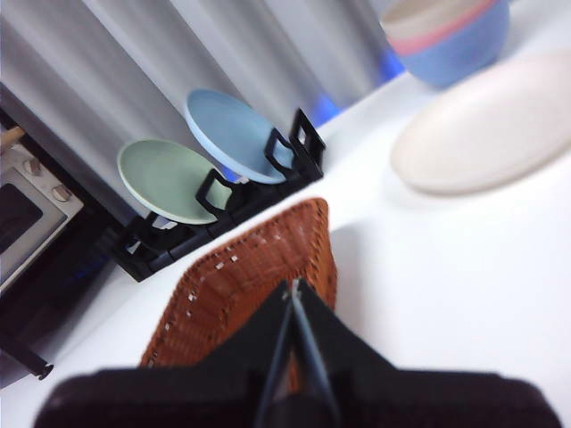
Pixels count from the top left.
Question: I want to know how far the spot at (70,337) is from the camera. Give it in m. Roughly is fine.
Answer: 0.72 m

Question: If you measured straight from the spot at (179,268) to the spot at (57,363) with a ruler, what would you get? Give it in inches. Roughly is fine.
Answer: 10 in

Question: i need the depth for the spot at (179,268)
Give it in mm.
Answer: 668 mm

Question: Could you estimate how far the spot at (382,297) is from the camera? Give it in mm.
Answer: 334 mm

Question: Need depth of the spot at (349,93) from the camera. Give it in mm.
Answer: 767 mm

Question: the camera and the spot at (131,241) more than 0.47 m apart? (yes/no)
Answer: Yes

